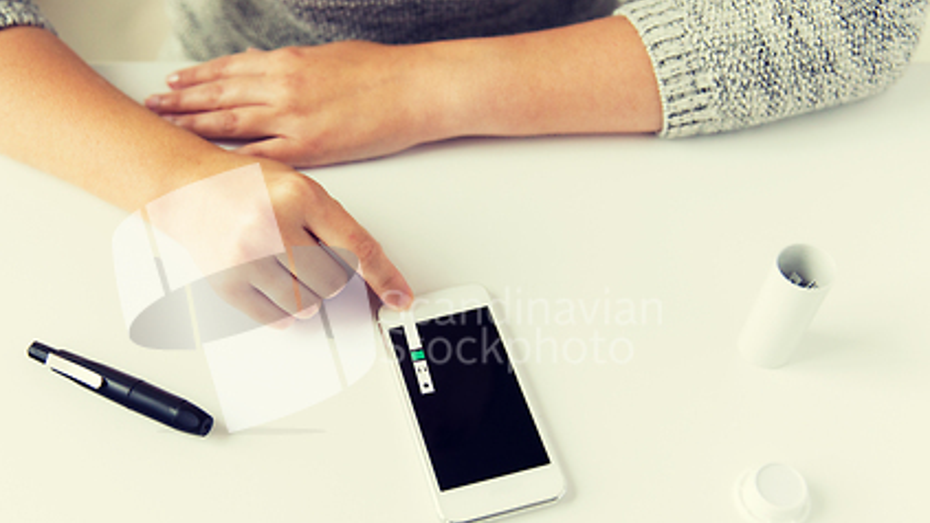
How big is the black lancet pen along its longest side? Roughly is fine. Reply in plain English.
Along its longest axis, the black lancet pen measures 98 mm.
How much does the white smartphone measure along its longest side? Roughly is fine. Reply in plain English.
The overall length of the white smartphone works out to 116 mm.
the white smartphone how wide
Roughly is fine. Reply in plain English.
The estimated width of the white smartphone is 60 mm.
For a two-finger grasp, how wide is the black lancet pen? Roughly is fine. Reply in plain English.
The width across the black lancet pen works out to 14 mm.
